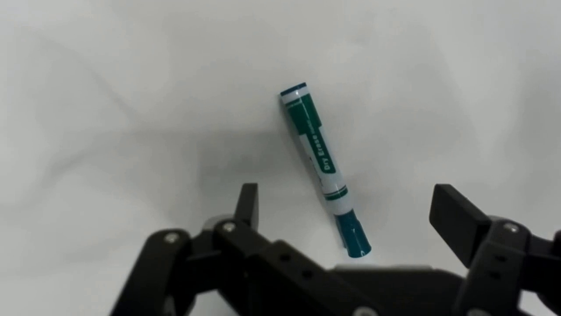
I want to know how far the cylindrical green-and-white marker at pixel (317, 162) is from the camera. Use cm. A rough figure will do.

22

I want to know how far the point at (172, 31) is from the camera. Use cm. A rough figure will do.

23

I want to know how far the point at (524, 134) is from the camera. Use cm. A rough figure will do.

24

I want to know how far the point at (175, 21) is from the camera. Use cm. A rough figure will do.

22

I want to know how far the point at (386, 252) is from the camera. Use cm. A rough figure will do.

26

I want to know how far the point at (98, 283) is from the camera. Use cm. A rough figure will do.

25

